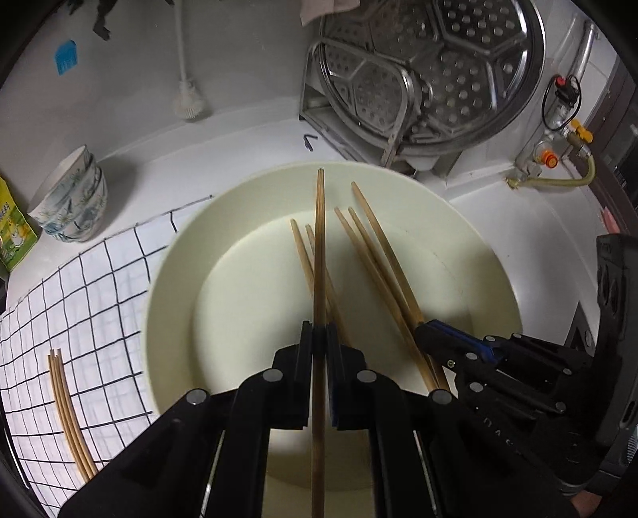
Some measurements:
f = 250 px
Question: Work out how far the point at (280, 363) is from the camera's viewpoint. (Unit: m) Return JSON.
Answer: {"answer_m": 0.090}

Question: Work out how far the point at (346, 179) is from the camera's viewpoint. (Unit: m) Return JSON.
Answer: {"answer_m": 0.220}

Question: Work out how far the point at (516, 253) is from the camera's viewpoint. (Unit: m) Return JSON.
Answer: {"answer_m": 0.307}

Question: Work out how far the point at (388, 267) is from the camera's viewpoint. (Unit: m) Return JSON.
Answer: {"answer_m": 0.228}

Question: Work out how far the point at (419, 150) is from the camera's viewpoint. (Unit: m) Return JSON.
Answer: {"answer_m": 0.225}

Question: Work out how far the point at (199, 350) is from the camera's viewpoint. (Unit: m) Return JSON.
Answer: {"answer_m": 0.171}

